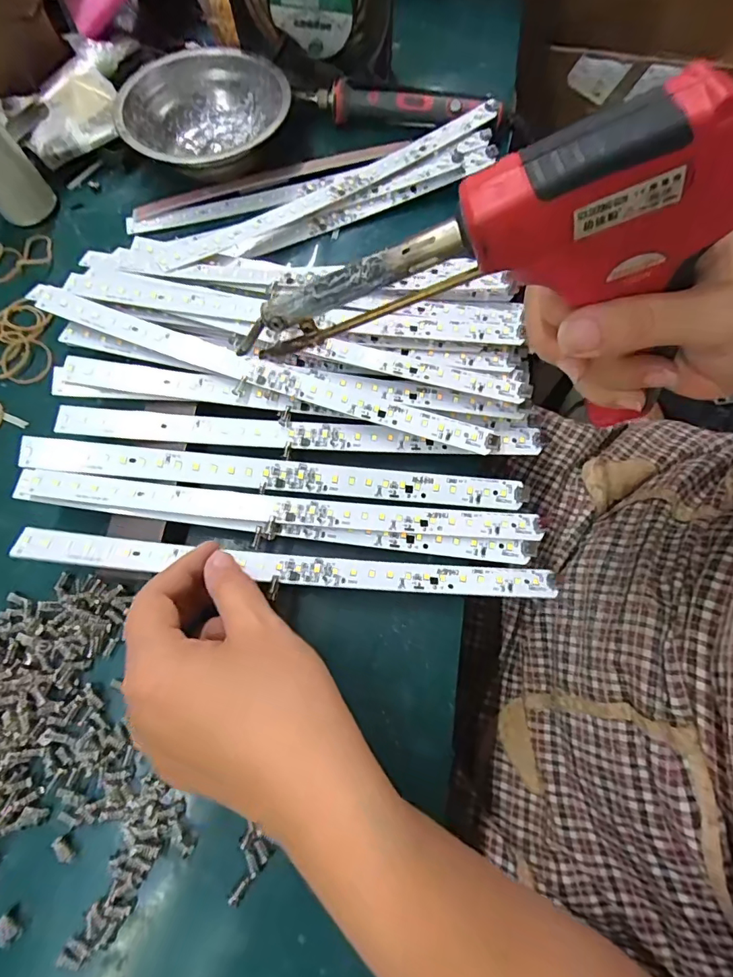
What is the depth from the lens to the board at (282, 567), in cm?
25.1
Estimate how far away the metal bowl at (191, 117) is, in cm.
36.3
